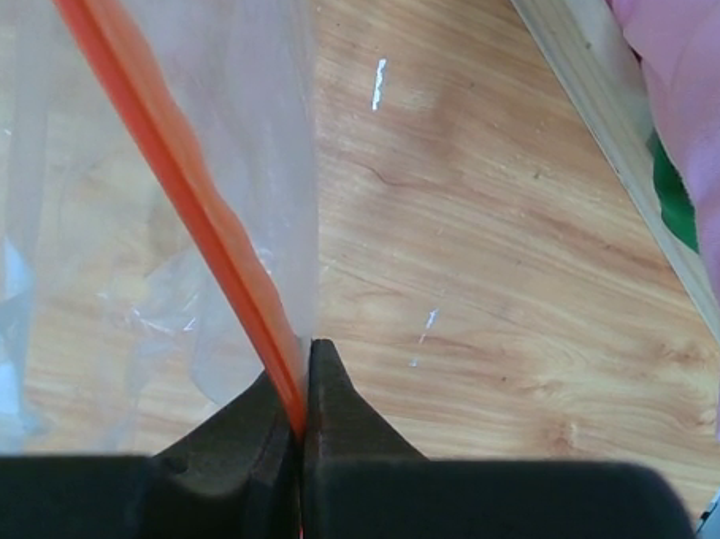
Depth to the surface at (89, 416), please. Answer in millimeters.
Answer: Looks like 358 mm.
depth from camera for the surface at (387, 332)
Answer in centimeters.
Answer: It's about 37.8 cm away.
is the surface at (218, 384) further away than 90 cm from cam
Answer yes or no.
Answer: no
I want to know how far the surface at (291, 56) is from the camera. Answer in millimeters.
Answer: It's about 309 mm away.
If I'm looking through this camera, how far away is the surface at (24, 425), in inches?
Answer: 13.8 in, roughly.
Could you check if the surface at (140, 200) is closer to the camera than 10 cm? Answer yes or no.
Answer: no
